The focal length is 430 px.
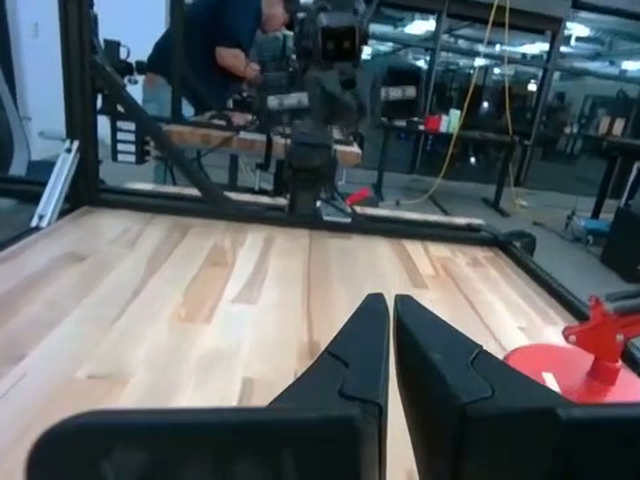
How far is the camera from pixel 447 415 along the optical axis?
64 millimetres

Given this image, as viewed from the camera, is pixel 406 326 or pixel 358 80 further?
pixel 358 80

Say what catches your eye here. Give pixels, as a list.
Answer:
- person (220, 39)

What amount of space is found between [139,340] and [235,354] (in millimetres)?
89

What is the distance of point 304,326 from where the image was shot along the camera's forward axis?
0.467 m

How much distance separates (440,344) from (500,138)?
4.945m

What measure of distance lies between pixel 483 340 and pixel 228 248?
37.0cm

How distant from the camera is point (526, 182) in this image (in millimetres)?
4770

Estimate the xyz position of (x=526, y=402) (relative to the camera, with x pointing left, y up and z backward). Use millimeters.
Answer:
(-28, -22, -56)

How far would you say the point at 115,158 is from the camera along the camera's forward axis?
1808 millimetres

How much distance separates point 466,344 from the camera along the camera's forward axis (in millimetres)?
75

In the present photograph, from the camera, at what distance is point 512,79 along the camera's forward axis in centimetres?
450.5

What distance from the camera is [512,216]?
426.9 cm

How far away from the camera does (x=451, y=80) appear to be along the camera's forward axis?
4.534 metres

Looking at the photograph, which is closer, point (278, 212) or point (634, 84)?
point (278, 212)

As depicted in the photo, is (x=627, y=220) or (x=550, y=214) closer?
(x=627, y=220)

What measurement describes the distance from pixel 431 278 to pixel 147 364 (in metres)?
0.395

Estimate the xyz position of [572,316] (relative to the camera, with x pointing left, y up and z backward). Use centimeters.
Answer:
(-33.5, -10.2, -54.8)
